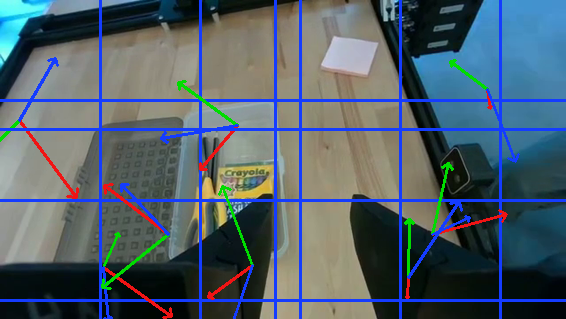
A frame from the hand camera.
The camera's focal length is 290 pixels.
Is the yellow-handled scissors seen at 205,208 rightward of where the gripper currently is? no
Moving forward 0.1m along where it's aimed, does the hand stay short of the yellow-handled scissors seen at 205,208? yes
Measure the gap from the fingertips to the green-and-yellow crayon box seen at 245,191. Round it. 0.23m
